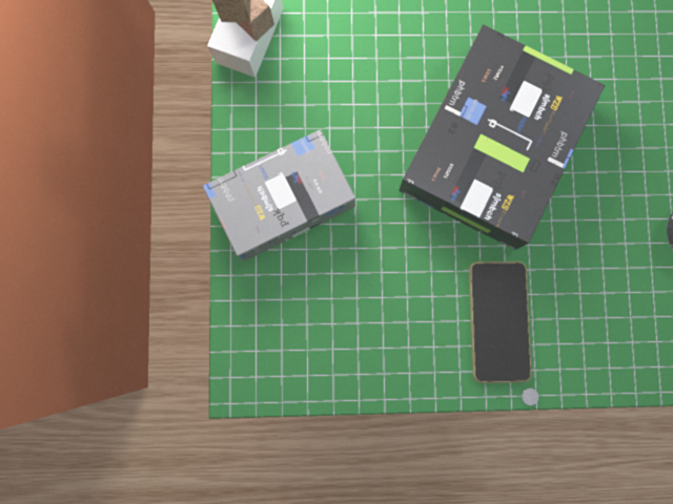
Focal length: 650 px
<question>Is the box at <502, 139> or the surface at <534, 482> the nearer one?</question>
<answer>box at <502, 139></answer>
<question>The surface at <292, 25> closer than 200 cm to the lens? Return a boolean.</question>
<answer>True</answer>
<question>Quick one: depth of the phone at <500, 322>? Answer in cm.</question>
<answer>77.4</answer>
<question>If I'm looking through this camera, how far away is the surface at <481, 221>? Answer in cm.</question>
<answer>74.2</answer>
<question>Depth estimate for the surface at <435, 163>, please. Answer in cm.</question>
<answer>74.4</answer>
<question>the depth at the surface at <476, 120>? Answer in cm.</question>
<answer>75.0</answer>
